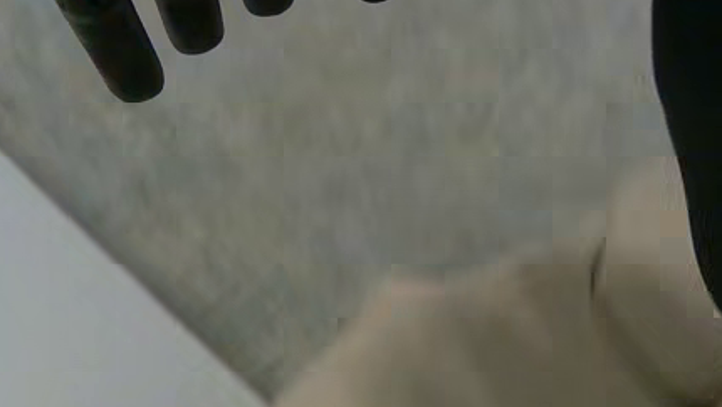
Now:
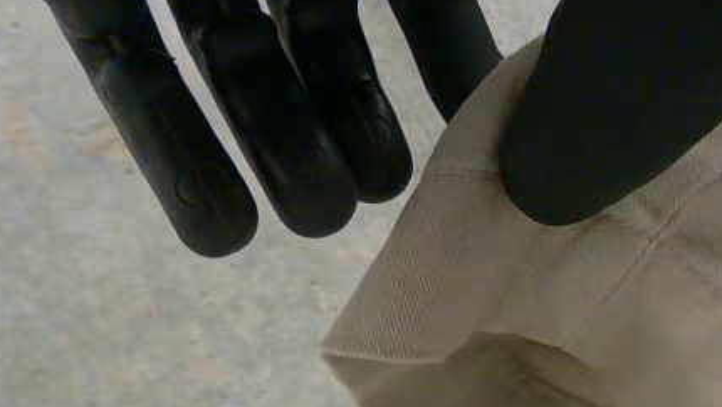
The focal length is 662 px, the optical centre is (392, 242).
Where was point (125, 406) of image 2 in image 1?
[390, 137]
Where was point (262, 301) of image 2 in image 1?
out of view
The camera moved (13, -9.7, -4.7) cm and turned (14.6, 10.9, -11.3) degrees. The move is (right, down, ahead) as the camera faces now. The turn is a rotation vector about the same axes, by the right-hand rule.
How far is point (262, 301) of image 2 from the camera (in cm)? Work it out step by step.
In image 1: out of view, so can't triangulate
Depth by eye ≈ 58.1 cm
